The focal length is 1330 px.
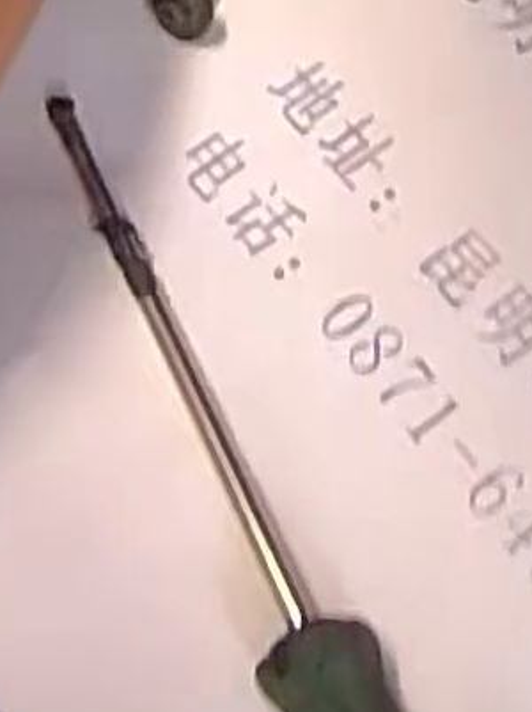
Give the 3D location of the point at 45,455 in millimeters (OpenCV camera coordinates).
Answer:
(-49, 22, 297)

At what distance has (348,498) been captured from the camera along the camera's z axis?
294mm

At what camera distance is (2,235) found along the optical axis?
32.2cm

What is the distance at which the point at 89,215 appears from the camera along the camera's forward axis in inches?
12.82

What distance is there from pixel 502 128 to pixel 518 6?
3.3 cm

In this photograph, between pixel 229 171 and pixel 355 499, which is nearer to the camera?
pixel 355 499

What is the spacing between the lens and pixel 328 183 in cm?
32.8

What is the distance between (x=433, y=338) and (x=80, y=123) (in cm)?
10.4

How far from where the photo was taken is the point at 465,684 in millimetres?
275

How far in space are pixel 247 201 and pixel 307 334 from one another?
1.52 inches

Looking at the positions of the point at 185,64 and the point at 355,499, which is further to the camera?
the point at 185,64

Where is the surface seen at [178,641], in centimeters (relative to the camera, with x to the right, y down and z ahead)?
(-1.8, 6.0, 27.6)

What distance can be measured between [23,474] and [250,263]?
0.07 m

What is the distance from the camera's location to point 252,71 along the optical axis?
34.1 centimetres

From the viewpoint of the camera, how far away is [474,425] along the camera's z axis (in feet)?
0.98

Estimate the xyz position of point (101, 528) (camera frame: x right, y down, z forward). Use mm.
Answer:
(-36, 38, 290)

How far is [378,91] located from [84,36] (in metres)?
0.08

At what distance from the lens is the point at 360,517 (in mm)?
292

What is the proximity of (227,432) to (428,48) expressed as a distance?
111 millimetres

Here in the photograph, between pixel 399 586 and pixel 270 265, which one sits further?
pixel 270 265

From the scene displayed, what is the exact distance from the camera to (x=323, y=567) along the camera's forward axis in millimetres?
287
